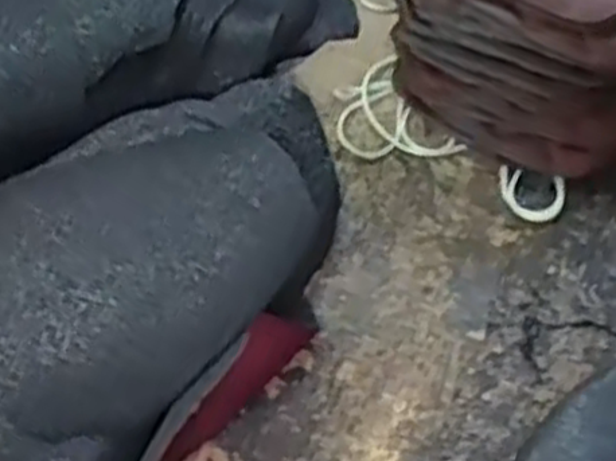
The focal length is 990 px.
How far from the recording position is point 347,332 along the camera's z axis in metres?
0.323

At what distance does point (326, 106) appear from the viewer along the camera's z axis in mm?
380

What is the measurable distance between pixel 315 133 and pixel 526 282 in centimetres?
8.9

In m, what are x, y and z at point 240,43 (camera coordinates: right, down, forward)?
(-0.023, -0.064, 0.347)

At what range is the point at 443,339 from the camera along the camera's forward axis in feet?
1.062

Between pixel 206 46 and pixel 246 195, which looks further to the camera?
pixel 206 46

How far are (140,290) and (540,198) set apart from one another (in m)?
0.156

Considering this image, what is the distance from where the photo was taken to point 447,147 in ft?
1.208

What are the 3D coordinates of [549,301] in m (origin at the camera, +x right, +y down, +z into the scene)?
(0.083, 0.024, 0.335)

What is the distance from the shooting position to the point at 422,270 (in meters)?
0.339

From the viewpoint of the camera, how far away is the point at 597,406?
29.4cm

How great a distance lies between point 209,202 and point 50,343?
0.060 m

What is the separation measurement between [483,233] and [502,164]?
0.099ft

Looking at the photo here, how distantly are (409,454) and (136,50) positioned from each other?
15.6cm

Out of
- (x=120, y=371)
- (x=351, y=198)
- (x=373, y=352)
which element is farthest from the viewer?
(x=351, y=198)

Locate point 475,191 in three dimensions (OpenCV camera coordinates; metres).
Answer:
(0.061, -0.014, 0.360)

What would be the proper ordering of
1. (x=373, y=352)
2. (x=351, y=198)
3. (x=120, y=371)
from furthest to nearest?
(x=351, y=198), (x=373, y=352), (x=120, y=371)

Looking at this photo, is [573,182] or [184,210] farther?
[573,182]

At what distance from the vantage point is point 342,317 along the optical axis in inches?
12.87

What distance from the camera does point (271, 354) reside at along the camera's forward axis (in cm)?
30.5

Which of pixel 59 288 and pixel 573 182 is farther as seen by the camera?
pixel 573 182

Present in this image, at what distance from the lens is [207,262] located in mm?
281
